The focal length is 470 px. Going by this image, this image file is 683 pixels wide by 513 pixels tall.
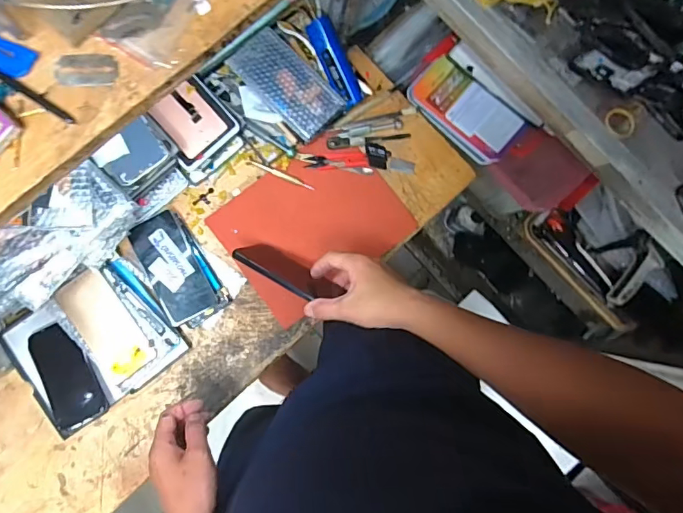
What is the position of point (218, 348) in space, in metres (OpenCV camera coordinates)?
(-0.181, 0.134, 0.678)

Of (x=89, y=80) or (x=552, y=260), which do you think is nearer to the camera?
(x=89, y=80)

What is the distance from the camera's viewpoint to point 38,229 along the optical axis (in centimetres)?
51.0

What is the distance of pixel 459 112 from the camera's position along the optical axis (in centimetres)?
74.7

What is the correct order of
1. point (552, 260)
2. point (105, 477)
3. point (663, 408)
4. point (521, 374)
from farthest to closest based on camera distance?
point (552, 260), point (105, 477), point (521, 374), point (663, 408)

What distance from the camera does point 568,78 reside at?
52.2cm

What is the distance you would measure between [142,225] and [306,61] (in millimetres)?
348

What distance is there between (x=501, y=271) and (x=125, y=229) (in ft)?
3.153

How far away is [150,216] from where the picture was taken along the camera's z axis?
661 mm

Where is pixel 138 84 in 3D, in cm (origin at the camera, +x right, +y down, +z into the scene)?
(-13.9, -11.7, 30.0)

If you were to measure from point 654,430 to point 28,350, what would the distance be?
28.02 inches

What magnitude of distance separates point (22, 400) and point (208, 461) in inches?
13.40

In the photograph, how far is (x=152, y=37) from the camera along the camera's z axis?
0.989 ft

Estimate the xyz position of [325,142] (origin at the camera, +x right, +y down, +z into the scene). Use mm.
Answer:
(-27, -173, 701)

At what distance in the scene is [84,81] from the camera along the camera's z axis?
0.295m

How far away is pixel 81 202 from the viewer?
51.6 centimetres

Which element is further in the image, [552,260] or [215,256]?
[552,260]

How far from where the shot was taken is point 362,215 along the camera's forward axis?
0.725 meters

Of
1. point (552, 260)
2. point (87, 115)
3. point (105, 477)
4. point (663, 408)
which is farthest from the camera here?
point (552, 260)

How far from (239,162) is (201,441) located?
1.278 feet

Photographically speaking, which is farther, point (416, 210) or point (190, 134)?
point (416, 210)

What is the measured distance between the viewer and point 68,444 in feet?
2.081

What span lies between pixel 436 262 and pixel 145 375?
33.72 inches
